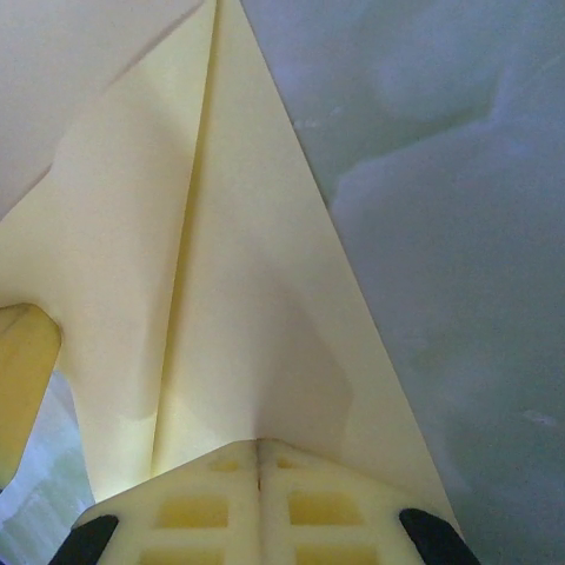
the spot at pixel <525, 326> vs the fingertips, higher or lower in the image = higher
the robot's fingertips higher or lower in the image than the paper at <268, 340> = lower
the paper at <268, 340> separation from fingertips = 29 millimeters
